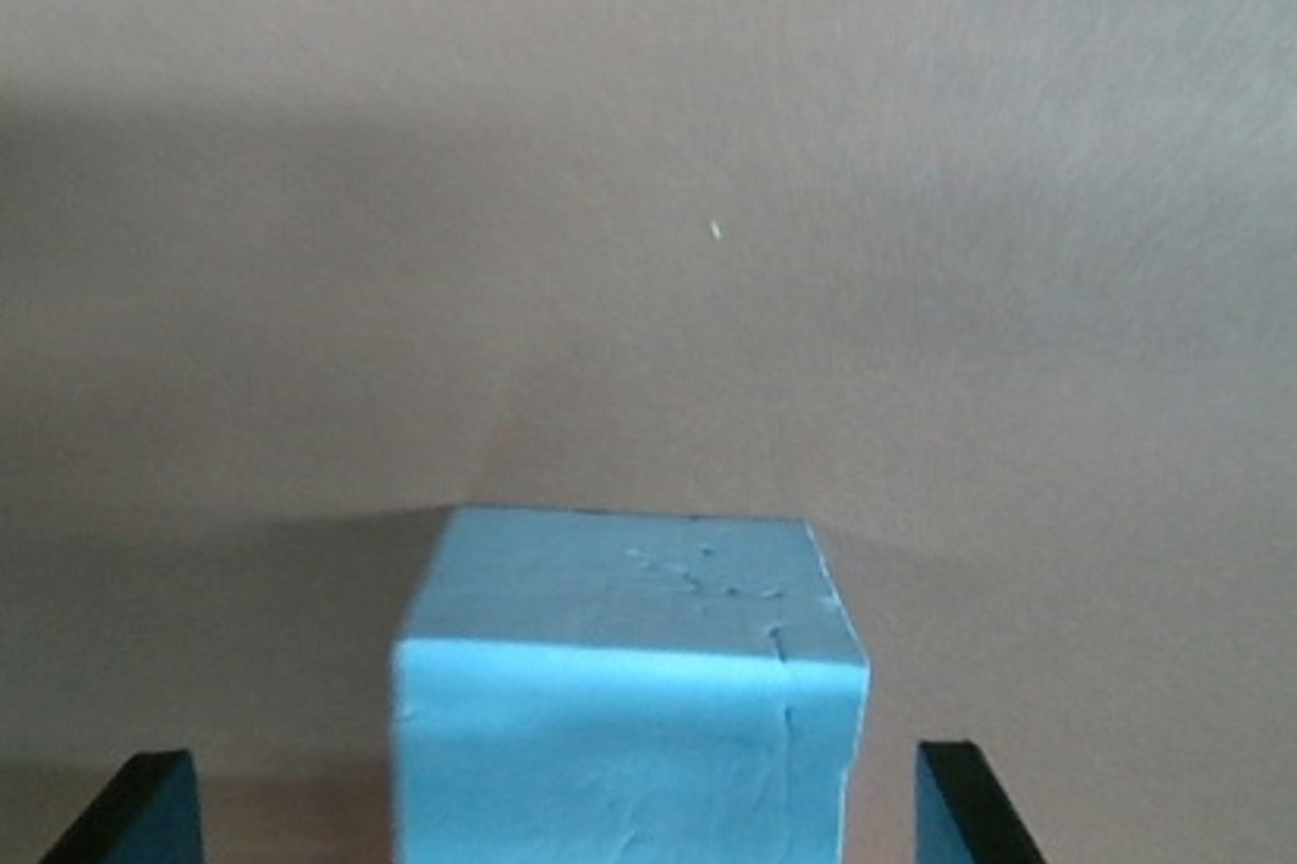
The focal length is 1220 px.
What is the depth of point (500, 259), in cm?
21.0
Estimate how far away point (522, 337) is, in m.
0.21
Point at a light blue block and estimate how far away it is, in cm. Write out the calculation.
Position in the image: (626, 689)
Opposite edges: (397, 783), (843, 792)
Apparent size = √((843 − 397)² + (792 − 783)²) = 446 px
Physical size ≈ 5.7 cm
Distance from the camera = focal length × physical size / apparent size = 1220 × 5.7 / 446 = 15.6 cm
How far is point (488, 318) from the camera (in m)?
0.21
